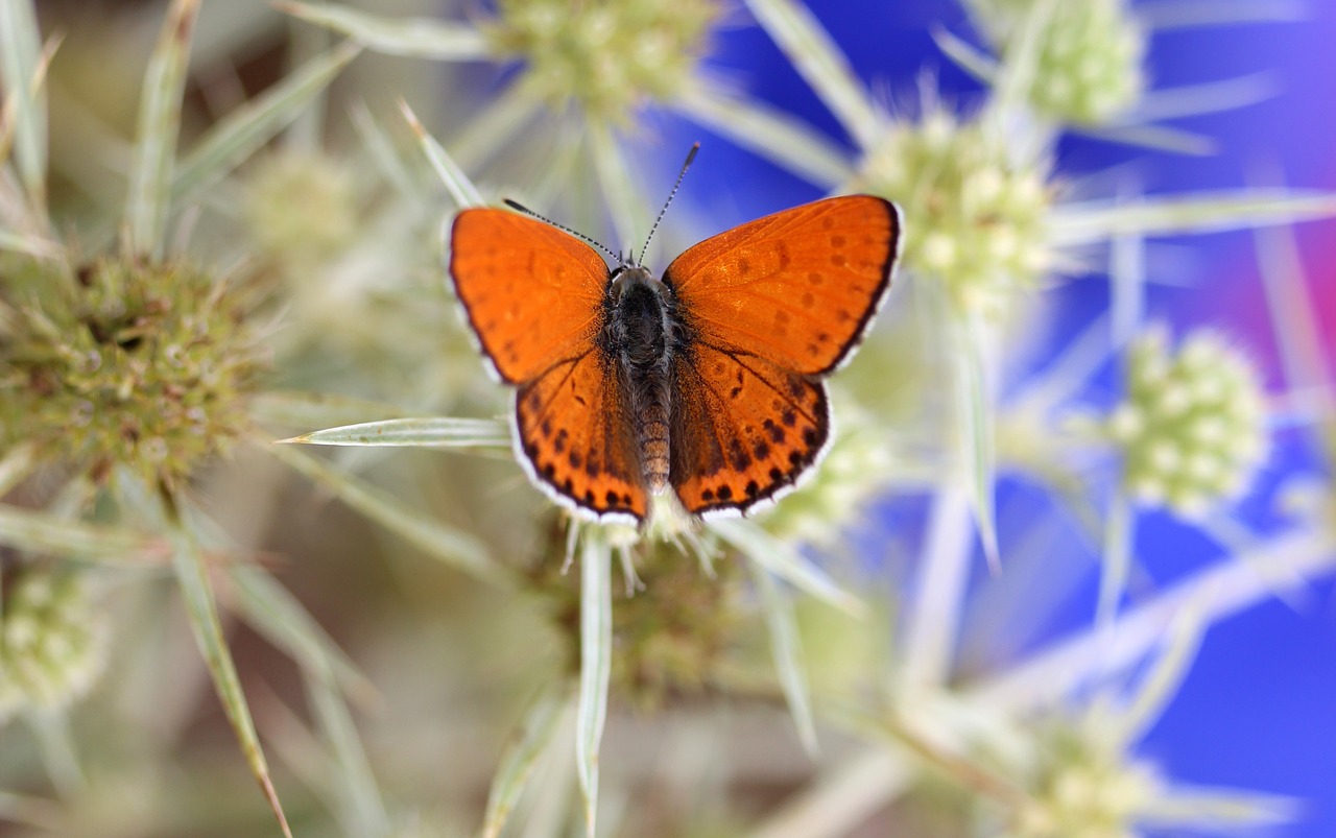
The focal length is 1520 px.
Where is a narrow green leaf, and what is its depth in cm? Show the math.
Location: (977, 431)
Endpoints: (967, 315), (996, 572)
Size in pixels = √((996 - 967)² + (572 - 315)²) = 259 px
Actual size ≈ 1.8 cm
Distance from the camera = focal length · actual size / size in pixels = 1520 · 1.8 / 259 = 10.6 cm
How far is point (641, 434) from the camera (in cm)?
10.4
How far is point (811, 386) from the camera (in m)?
0.100
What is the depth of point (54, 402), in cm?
9.7
